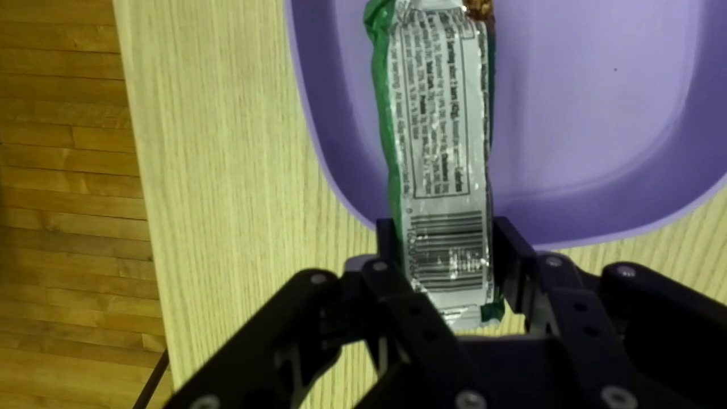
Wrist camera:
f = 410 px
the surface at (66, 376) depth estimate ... 127 centimeters
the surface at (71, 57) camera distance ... 97 centimeters
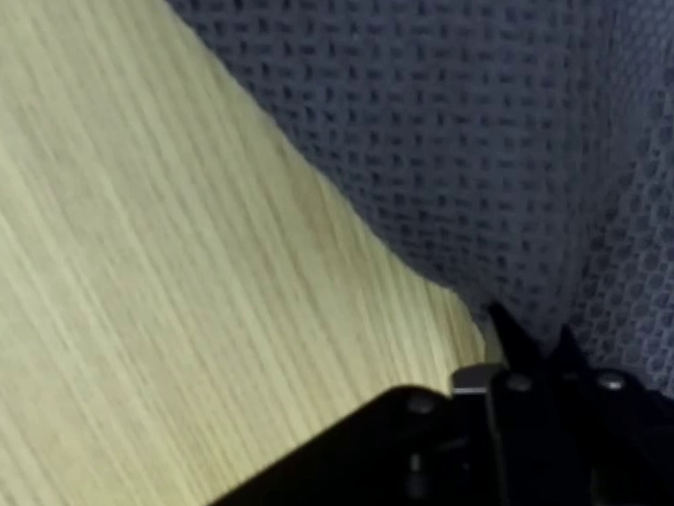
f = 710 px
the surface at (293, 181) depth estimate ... 17 centimeters
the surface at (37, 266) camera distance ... 17 centimeters
